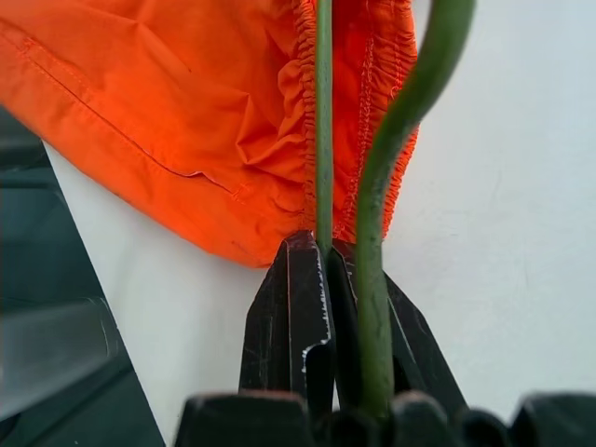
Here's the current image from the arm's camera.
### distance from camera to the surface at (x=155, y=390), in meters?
About 0.187 m from the camera.

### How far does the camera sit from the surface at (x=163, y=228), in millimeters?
Depth: 192 mm.

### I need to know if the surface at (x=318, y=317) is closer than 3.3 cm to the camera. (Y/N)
N

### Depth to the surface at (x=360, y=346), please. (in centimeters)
I'd estimate 6.0 cm.

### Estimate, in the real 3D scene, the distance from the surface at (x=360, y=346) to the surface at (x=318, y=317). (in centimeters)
It's about 0.8 cm.

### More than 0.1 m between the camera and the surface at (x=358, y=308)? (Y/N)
N

